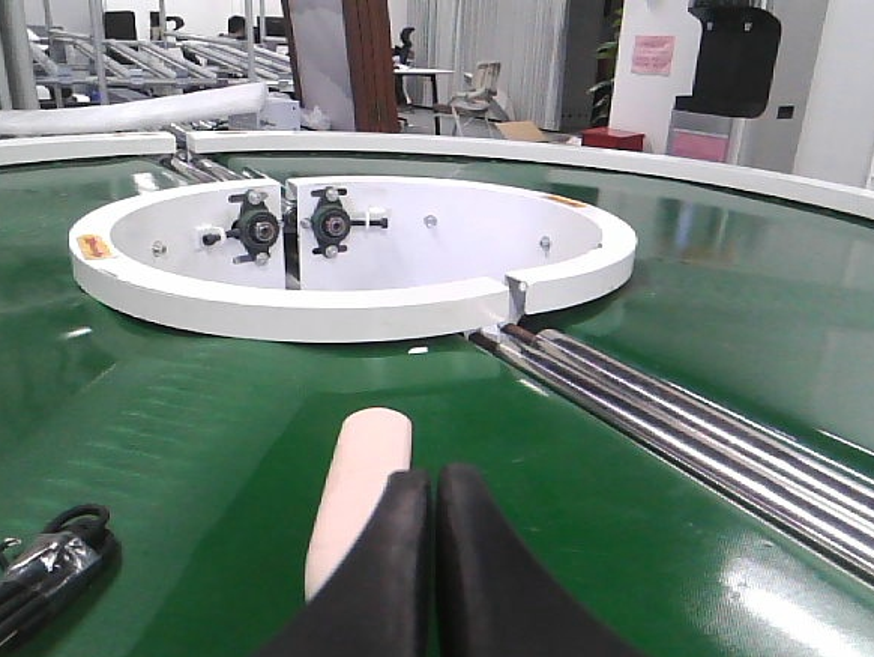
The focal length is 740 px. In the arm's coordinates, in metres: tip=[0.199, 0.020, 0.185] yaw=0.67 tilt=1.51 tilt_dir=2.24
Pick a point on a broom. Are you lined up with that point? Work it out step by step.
Broom: pixel (356, 498)
Spot straight below the gripper: below the image
Error right in the image: about -0.024 m
Error up in the image: about 0.171 m
Image right, in the arm's axes = (cos(yaw), sin(yaw)) = (cos(0.67), sin(0.67)) = (0.784, 0.621)
Image up, in the arm's axes = (-sin(yaw), cos(yaw)) = (-0.621, 0.784)
Move = error right * image right + error up * image up = -0.024 * (0.784, 0.621) + 0.171 * (-0.621, 0.784) = (-0.125, 0.119) m
New position = tip + move = (0.199, 0.020) + (-0.125, 0.119) = (0.074, 0.139) m
Length of the move = sqrt((-0.125)^2 + 0.119^2) = 0.173 m
Lined up (within 0.02 m)? 0.173 >= 0.02, so no
